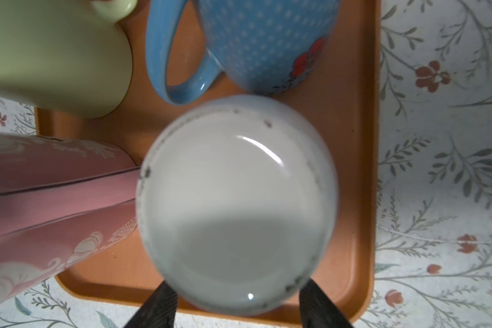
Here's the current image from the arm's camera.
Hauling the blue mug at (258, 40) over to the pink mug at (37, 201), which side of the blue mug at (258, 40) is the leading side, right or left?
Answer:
Left.
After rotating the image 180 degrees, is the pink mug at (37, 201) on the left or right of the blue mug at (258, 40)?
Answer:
Right.
